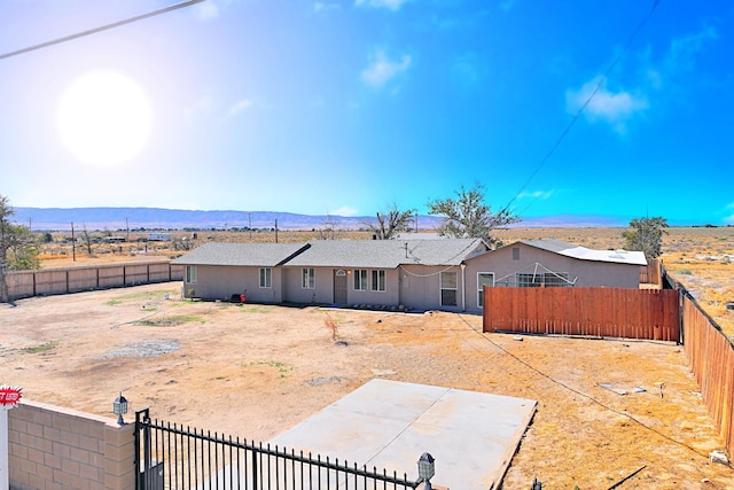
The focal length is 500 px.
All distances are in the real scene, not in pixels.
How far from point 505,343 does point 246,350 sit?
946 cm

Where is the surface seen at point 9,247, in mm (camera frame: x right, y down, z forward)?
(-23593, 151, 32812)

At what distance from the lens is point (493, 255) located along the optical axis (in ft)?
81.8

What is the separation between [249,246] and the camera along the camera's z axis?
35125 millimetres

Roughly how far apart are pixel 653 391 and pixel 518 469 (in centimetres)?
601

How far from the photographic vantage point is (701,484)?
24.6ft

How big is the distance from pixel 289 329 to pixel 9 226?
933 inches

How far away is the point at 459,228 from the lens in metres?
45.4

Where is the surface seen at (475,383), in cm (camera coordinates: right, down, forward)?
(294, 377, 1349)

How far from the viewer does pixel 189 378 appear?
14.3 m

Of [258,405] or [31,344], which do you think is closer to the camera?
[258,405]

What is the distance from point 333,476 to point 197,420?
161 inches

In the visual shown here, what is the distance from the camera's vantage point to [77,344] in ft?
62.1

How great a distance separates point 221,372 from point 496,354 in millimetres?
8922

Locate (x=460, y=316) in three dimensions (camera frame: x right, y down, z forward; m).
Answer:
(4.68, 3.56, 24.89)

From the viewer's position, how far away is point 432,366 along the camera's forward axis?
606 inches

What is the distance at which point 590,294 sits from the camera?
1902 centimetres

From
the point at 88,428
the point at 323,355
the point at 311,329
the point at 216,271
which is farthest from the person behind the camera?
the point at 216,271

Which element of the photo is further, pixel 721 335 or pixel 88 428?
pixel 721 335

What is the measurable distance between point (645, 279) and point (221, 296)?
102ft

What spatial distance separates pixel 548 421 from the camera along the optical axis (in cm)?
1052

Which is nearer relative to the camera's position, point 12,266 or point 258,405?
point 258,405

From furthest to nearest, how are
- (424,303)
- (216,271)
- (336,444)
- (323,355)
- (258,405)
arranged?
(216,271), (424,303), (323,355), (258,405), (336,444)
